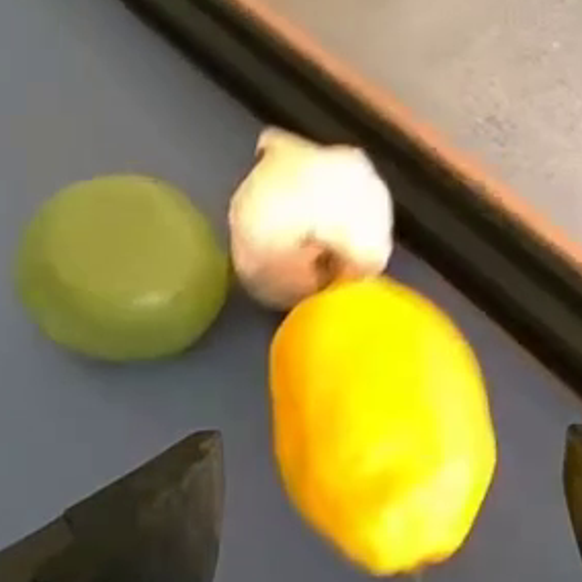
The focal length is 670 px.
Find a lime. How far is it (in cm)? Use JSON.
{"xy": [121, 269], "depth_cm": 16.4}
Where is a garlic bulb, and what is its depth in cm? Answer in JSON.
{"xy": [310, 216], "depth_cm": 16.3}
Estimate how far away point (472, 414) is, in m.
0.137
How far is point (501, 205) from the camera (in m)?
0.187
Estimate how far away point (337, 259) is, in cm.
17.1
